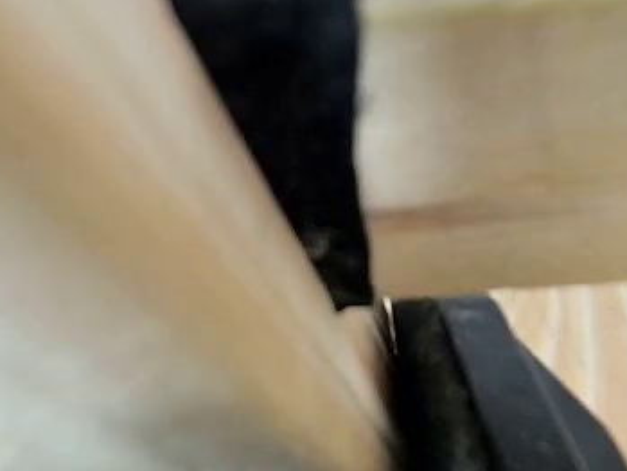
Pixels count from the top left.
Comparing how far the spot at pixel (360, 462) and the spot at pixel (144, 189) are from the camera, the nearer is the spot at pixel (144, 189).
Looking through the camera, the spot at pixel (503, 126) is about 48 millimeters away.
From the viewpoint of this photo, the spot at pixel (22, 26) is 37 millimeters away.
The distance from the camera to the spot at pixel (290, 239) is 55 millimeters.
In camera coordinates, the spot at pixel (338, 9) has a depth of 43 millimeters.
